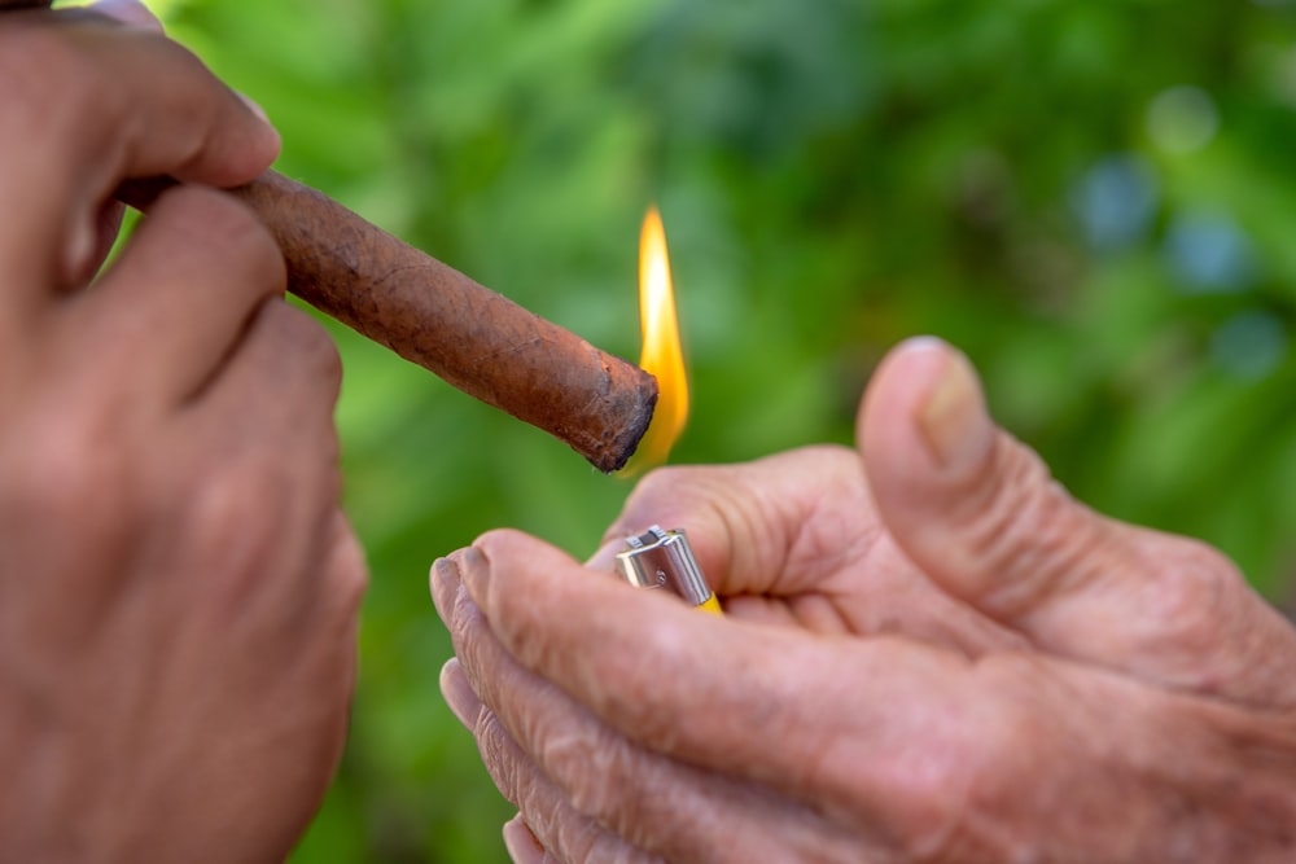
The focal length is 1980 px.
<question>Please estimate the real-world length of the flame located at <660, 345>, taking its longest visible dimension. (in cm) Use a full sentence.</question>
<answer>The maximum extent of the flame located at <660, 345> is roughly 5.0 cm.</answer>
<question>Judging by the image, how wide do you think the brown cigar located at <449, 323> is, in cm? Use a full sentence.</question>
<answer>The physical width of the brown cigar located at <449, 323> comes out to 1.7 cm.</answer>
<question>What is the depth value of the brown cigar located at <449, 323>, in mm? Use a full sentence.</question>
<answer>The distance between the lens and the brown cigar located at <449, 323> is 331 mm.</answer>
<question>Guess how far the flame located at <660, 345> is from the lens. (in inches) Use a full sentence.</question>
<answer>Seen from the camera, the flame located at <660, 345> lies at a depth of 15.1 in.</answer>
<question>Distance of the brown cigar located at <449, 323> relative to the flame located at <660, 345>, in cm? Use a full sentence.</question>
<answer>A straight line from the flame located at <660, 345> to the brown cigar located at <449, 323> would be 6.4 cm long.</answer>
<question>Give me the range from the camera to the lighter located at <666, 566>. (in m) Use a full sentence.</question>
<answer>The lighter located at <666, 566> has a depth from the camera of 0.363 m.</answer>
